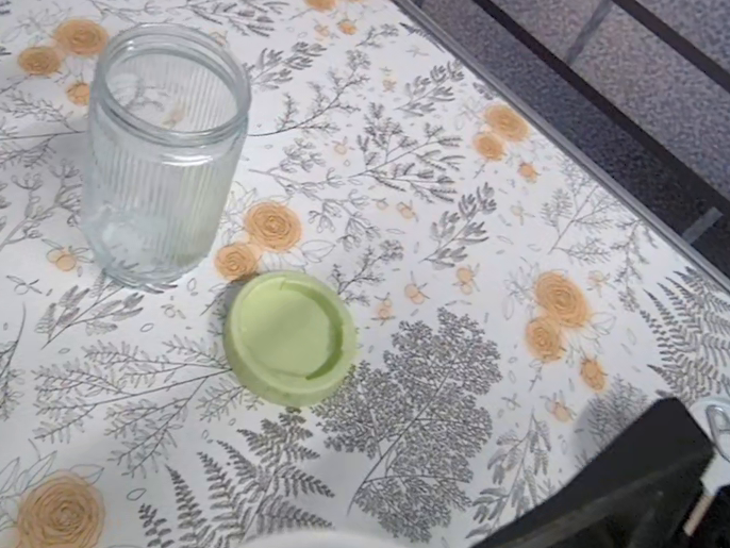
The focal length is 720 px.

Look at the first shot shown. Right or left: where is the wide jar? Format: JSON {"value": "left"}
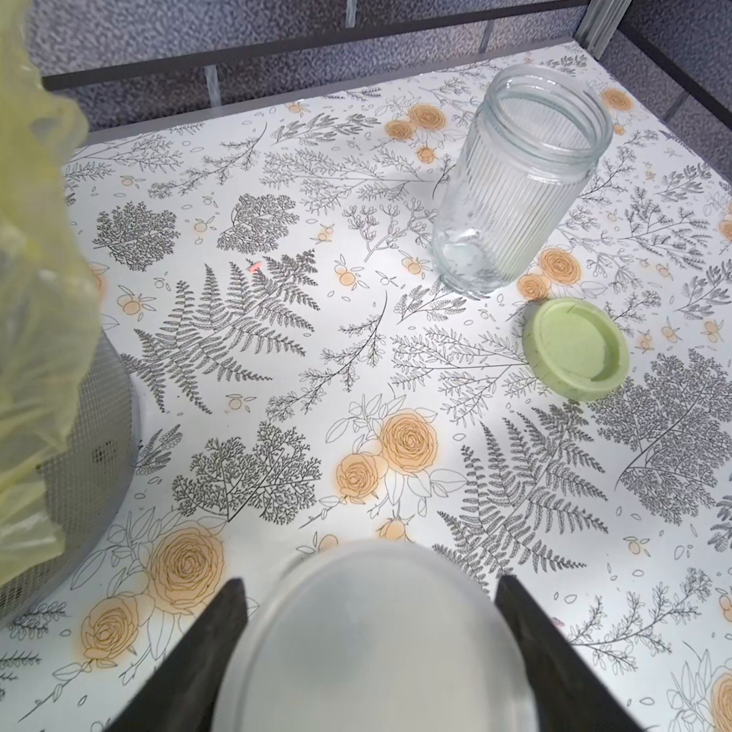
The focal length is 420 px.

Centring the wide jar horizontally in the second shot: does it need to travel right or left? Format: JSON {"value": "left"}
